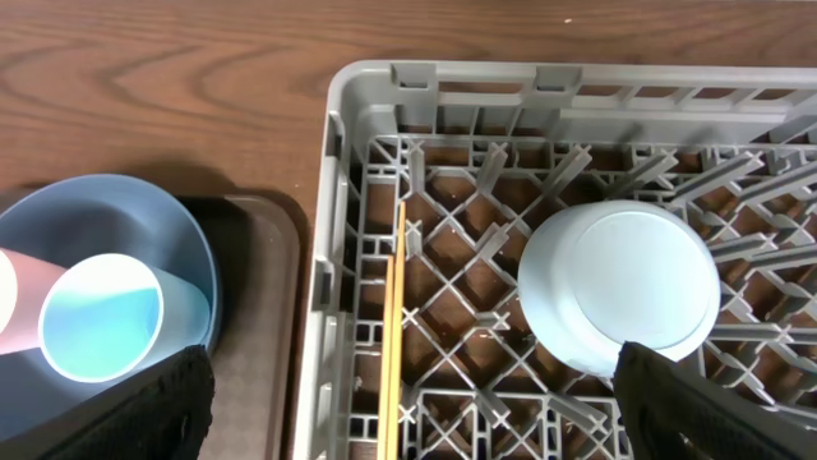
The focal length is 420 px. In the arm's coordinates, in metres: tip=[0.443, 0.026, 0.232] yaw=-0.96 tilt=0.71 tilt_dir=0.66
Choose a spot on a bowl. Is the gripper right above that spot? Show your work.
Bowl: pixel (97, 215)
Where the gripper would land: (418, 356)
Error right in the image ≈ -0.268 m
Error up in the image ≈ 0.111 m
Image right, in the arm's axes = (cos(yaw), sin(yaw)) = (cos(-0.96), sin(-0.96)) = (0.574, -0.819)
Image up, in the arm's axes = (-sin(yaw), cos(yaw)) = (0.819, 0.574)
Move = error right × image right + error up × image up = -0.268 × (0.574, -0.819) + 0.111 × (0.819, 0.574) = (-0.063, 0.283) m
Goal = tip + move = (0.443, 0.026) + (-0.063, 0.283) = (0.380, 0.309) m
Length of the move = √((-0.063)² + 0.283²) = 0.290 m
Lined up (within 0.02 m)? 0.290 ≥ 0.02, so no
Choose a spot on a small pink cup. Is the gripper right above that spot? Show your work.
Small pink cup: pixel (29, 275)
Where the gripper would land: (418, 356)
Error right in the image ≈ -0.253 m
Error up in the image ≈ 0.050 m
Image right, in the arm's axes = (cos(yaw), sin(yaw)) = (cos(-0.96), sin(-0.96)) = (0.574, -0.819)
Image up, in the arm's axes = (-sin(yaw), cos(yaw)) = (0.819, 0.574)
Move = error right × image right + error up × image up = -0.253 × (0.574, -0.819) + 0.050 × (0.819, 0.574) = (-0.104, 0.236) m
Goal = tip + move = (0.443, 0.026) + (-0.104, 0.236) = (0.339, 0.262) m
Length of the move = √((-0.104)² + 0.236²) = 0.258 m
Lined up (within 0.02 m)? 0.258 ≥ 0.02, so no
